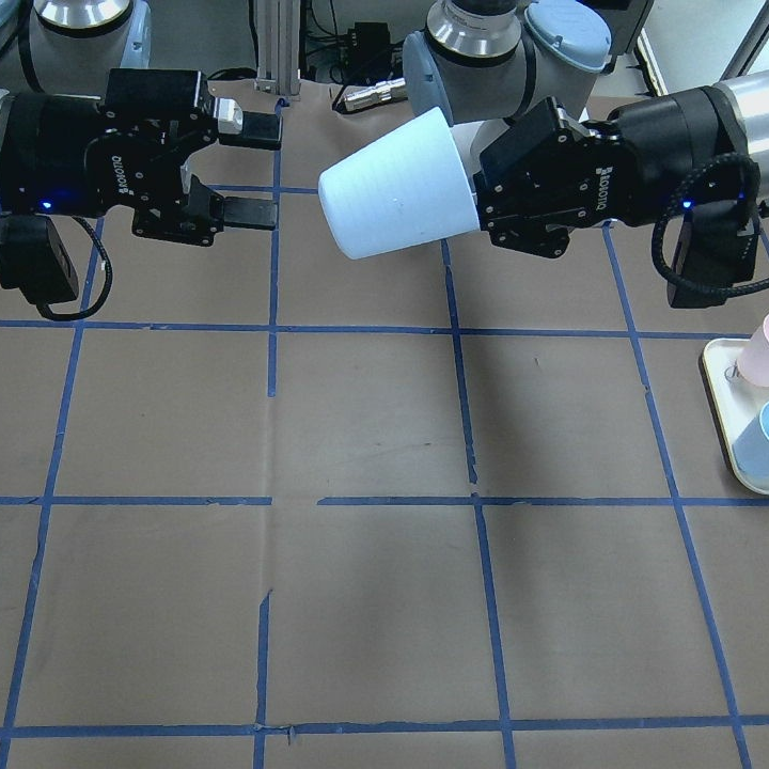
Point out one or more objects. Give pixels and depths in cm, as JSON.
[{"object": "aluminium frame post", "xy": [279, 21], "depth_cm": 109.2}]
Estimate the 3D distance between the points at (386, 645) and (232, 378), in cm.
36.9
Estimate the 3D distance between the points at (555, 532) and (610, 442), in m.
0.14
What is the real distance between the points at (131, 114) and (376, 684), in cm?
58.7
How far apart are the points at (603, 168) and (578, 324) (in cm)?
56.9
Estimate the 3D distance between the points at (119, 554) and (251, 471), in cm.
17.2
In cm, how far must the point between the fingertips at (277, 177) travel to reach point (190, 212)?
6.7
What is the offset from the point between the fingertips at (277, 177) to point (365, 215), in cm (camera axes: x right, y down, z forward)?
5.7, 3.8, -5.3
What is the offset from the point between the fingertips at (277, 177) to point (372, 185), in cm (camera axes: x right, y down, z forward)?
6.0, 2.1, -5.8
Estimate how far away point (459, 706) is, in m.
0.75
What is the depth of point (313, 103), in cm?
118.1
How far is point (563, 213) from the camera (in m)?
0.48
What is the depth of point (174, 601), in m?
0.79
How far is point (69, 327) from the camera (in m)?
0.95
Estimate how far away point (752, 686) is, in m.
0.77
